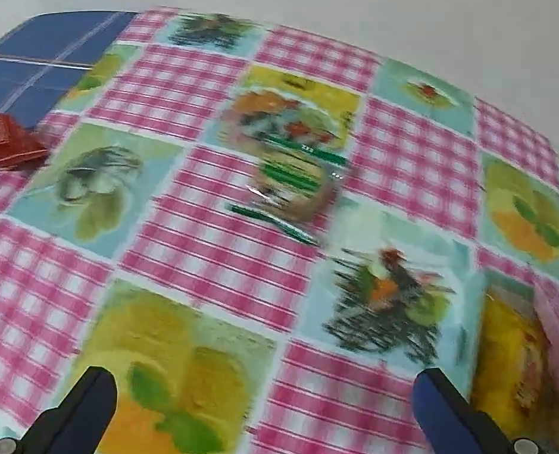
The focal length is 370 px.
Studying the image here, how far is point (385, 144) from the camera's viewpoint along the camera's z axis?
31.6 centimetres

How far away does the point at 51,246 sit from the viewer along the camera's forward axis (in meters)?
0.230

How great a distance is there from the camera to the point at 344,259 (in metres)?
0.254

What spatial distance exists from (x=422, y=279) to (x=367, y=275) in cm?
4.4

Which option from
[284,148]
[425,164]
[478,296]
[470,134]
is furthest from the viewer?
[470,134]

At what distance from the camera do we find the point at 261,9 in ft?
1.286

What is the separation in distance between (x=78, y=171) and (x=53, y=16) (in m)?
0.422

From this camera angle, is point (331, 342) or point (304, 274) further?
point (304, 274)

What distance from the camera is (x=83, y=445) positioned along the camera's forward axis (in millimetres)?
71

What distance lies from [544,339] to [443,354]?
7.5 centimetres

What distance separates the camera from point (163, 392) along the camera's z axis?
0.621ft

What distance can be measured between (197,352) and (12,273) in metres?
0.154

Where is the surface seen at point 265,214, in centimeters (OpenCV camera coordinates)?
(-0.9, -0.9, 25.6)

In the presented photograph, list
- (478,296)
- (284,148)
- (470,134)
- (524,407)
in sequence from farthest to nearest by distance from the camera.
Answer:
(470,134), (284,148), (478,296), (524,407)

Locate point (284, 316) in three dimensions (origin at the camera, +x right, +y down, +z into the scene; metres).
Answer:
(0.003, 0.056, 0.226)

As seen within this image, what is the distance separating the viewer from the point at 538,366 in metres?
0.179

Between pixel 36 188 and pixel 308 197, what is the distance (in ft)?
0.736

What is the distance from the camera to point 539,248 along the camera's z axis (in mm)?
279

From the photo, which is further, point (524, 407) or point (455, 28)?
point (455, 28)

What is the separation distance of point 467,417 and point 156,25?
46.7cm

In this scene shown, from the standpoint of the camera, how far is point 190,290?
0.227 m

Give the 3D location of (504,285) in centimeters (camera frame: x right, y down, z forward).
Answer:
(16.3, 3.7, 22.5)

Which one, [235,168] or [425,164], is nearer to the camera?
[235,168]
